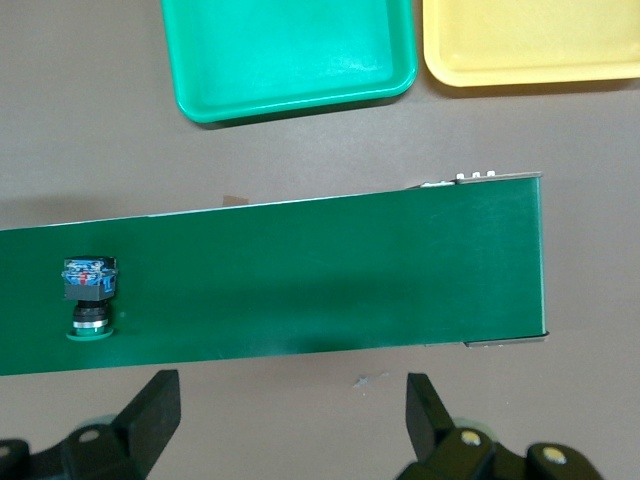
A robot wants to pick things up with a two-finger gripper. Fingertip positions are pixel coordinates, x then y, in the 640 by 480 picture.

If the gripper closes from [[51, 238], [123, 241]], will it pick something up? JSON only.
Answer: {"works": false, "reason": "misses"}

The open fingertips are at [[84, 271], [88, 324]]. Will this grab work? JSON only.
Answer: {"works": false, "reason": "too_narrow"}

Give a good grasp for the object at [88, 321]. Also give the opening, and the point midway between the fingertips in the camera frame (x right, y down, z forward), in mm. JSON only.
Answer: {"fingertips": [[81, 252], [91, 342]], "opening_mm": 90, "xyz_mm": [-232, 56, 378]}

